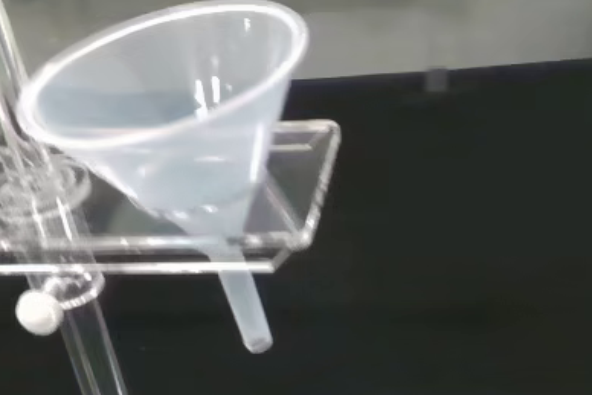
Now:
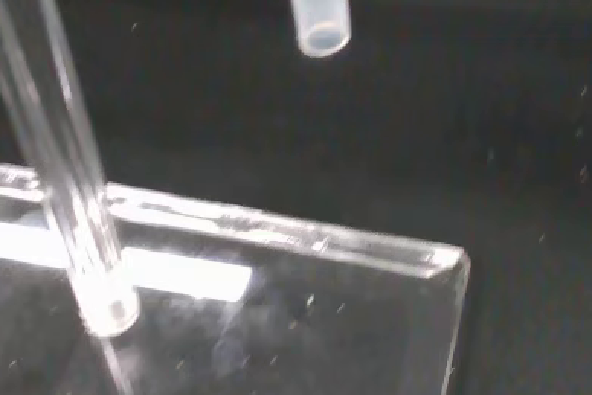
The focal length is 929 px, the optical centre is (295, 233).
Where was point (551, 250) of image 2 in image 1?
out of view
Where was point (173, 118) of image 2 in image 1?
out of view
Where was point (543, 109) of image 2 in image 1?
[429, 362]
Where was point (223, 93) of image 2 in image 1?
[211, 383]
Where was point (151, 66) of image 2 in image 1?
[159, 372]
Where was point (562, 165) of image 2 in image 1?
out of view
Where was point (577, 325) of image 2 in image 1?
out of view
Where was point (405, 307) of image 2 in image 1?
out of view
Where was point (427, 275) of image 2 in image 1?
out of view
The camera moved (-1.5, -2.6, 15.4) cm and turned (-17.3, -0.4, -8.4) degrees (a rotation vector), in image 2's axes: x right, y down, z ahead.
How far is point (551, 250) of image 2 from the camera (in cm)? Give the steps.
Same point in image 1: out of view, so can't triangulate
Estimated depth: about 29.7 cm
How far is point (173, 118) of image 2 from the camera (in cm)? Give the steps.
Same point in image 1: out of view, so can't triangulate
Estimated depth: about 34.2 cm
